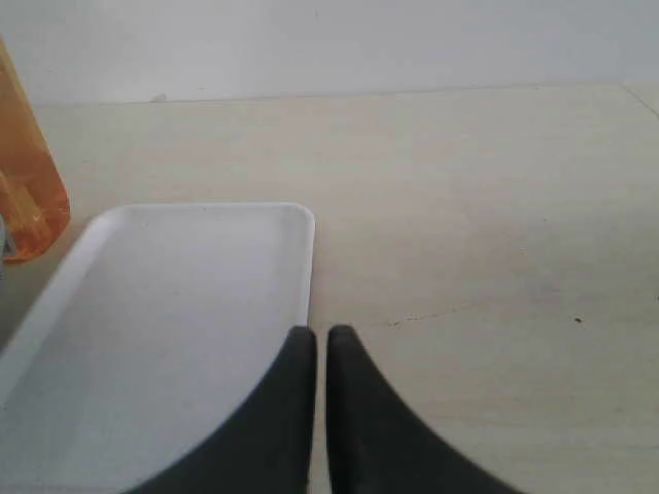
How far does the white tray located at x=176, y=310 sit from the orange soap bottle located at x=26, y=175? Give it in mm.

170 mm

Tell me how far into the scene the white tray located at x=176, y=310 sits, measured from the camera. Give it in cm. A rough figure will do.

36 cm

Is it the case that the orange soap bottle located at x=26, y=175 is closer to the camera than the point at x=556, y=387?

No

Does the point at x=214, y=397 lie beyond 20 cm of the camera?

Yes

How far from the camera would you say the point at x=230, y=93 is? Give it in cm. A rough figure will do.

66 cm

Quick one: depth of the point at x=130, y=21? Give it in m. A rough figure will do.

0.60 m

